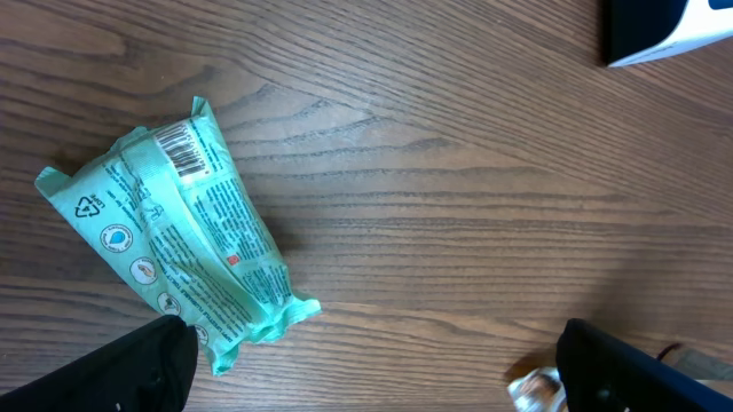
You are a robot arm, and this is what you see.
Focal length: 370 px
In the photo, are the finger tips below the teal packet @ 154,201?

Yes.

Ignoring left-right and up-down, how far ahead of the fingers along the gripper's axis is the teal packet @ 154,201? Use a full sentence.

Looking down the gripper's axis, the fingertips are behind the teal packet @ 154,201 by 7.8 centimetres.

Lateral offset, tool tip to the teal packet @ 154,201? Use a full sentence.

With respect to the gripper tips, the lateral displacement of the teal packet @ 154,201 is 9.4 centimetres left.

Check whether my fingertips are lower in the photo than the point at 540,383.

No.

